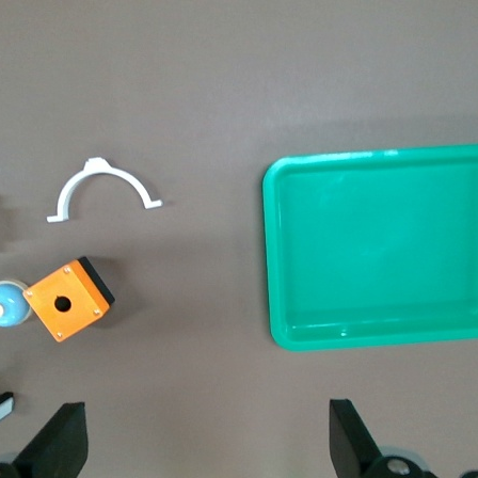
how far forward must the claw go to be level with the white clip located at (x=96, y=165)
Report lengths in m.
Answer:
Approx. 0.389 metres.
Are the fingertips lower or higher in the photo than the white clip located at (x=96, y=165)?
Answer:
Lower.
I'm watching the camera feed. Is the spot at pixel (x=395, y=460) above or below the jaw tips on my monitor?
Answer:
Below.
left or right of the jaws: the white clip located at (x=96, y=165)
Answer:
Left!
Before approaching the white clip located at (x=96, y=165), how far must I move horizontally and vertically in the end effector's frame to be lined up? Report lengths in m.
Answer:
Left by 0.165 metres, then up by 0.135 metres.
